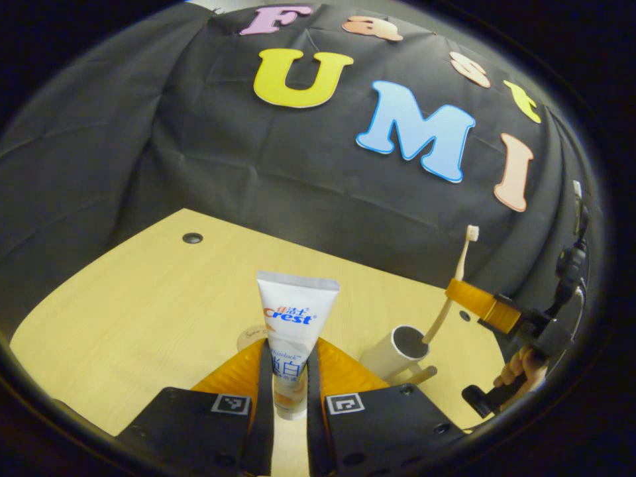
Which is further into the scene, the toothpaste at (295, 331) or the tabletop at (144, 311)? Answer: Of the toothpaste at (295, 331) and the tabletop at (144, 311), the more remote from the camera is the tabletop.
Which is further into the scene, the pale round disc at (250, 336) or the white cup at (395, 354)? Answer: Of the pale round disc at (250, 336) and the white cup at (395, 354), the more remote from the camera is the pale round disc.
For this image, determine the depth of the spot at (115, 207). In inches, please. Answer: The depth of the spot at (115, 207) is 23.6 in.
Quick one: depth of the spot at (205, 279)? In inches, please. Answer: In this image, the depth of the spot at (205, 279) is roughly 16.7 in.
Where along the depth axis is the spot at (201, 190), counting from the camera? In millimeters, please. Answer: The camera is separated from the spot at (201, 190) by 763 mm.
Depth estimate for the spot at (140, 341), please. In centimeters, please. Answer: The spot at (140, 341) has a depth from the camera of 21.5 cm.
